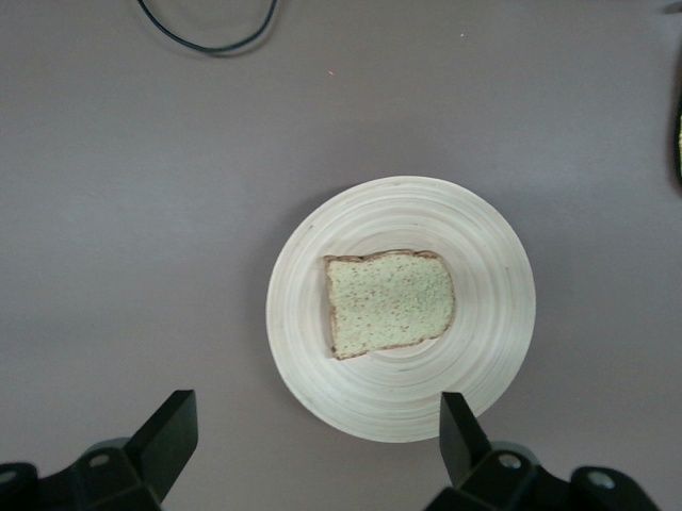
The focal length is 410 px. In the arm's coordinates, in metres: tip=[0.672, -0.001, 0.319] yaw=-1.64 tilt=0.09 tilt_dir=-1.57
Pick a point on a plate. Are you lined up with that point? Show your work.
Plate: pixel (379, 396)
Where the gripper would land: (311, 294)
Error right in the picture: about 0.077 m
Error up in the picture: about -0.125 m
Picture right, in the arm's axes = (cos(yaw), sin(yaw)) = (cos(-1.64), sin(-1.64)) = (-0.069, -0.998)
Picture up, in the arm's axes = (-sin(yaw), cos(yaw)) = (0.998, -0.069)
Move = error right * picture right + error up * picture up = 0.077 * (-0.069, -0.998) + (-0.125) * (0.998, -0.069) = (-0.130, -0.068) m
Target = tip + move = (0.672, -0.001) + (-0.130, -0.068) = (0.542, -0.069) m
Length of the move = sqrt((-0.130)^2 + (-0.068)^2) = 0.147 m
Lined up (within 0.02 m)? 0.147 >= 0.02, so no
